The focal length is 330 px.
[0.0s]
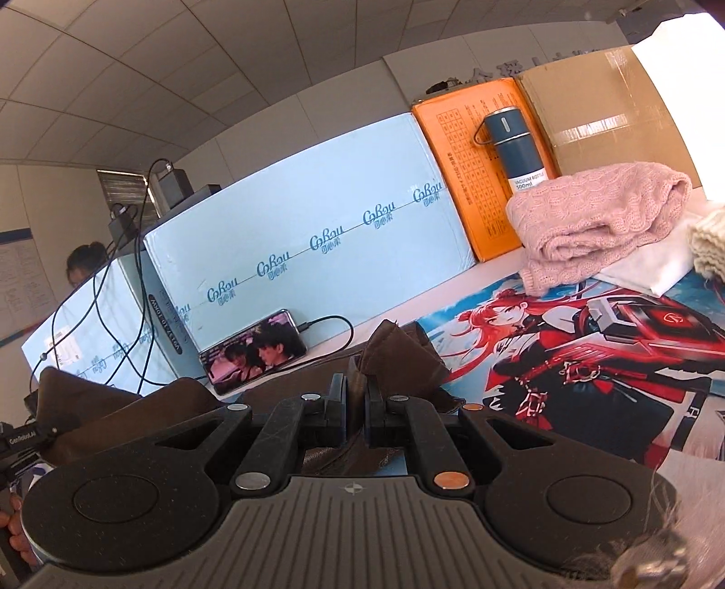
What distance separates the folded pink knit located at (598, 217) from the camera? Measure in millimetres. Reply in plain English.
In camera coordinates, the folded pink knit located at (598, 217) has a depth of 247 millimeters.
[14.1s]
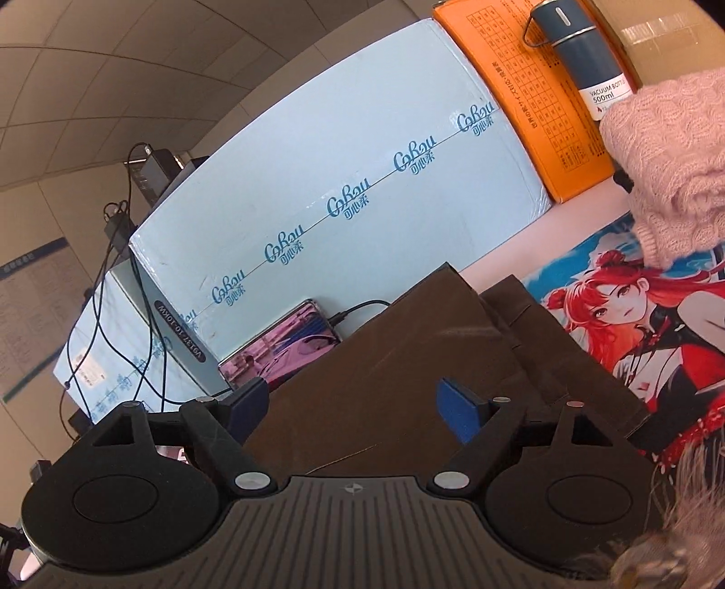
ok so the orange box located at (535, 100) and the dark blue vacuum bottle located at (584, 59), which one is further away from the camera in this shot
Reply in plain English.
Of the pair the orange box located at (535, 100) and the dark blue vacuum bottle located at (584, 59), the one farther out is the orange box.
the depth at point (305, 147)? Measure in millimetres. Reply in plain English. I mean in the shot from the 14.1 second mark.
The distance from the camera to point (305, 147) is 327 millimeters.
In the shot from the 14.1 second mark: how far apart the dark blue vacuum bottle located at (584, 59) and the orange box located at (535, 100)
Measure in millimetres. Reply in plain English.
The dark blue vacuum bottle located at (584, 59) and the orange box located at (535, 100) sit about 88 millimeters from each other.
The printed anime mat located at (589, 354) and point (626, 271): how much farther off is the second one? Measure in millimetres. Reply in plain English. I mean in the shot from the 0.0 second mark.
The front-to-back separation from the printed anime mat located at (589, 354) back to point (626, 271) is 43 millimeters.
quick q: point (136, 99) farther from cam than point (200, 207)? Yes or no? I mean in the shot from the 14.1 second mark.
Yes.
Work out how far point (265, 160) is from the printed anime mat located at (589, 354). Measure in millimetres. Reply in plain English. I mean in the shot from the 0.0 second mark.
From point (265, 160) to the printed anime mat located at (589, 354) it is 4111 millimeters.
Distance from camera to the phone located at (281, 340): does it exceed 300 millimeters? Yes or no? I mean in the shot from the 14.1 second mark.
Yes.
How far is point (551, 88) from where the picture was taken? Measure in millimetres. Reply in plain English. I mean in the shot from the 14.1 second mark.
Point (551, 88) is at a depth of 282 millimeters.
